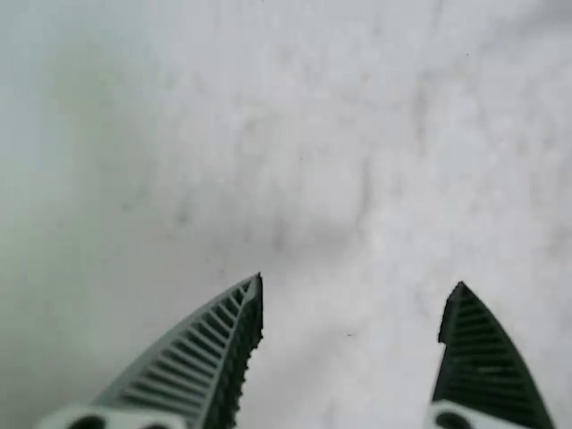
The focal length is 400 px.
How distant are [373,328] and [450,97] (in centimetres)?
9.9

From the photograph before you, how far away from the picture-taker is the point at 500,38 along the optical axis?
0.164m

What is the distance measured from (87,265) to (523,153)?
19.0cm

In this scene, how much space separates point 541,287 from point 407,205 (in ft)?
0.192

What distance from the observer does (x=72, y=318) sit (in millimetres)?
182

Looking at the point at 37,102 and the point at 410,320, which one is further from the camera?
the point at 37,102

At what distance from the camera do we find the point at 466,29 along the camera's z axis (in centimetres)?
16.6

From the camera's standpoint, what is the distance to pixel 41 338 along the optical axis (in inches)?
7.23

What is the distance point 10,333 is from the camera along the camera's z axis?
18.6 cm

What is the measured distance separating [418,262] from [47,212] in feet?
0.547

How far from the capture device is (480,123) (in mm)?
162

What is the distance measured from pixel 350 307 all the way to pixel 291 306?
0.079ft

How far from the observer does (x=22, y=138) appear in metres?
0.193

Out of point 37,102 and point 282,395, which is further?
point 37,102

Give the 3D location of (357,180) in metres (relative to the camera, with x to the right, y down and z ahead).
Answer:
(0.030, -0.015, 0.168)

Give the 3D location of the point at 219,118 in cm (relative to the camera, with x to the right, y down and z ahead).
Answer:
(-2.9, -4.3, 17.9)

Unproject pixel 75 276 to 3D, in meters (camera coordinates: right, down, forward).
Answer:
(-0.095, 0.027, 0.183)

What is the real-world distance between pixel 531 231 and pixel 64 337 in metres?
0.202

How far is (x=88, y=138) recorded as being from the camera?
0.188 m

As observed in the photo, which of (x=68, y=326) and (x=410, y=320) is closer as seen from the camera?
(x=410, y=320)

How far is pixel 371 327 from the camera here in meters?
0.163
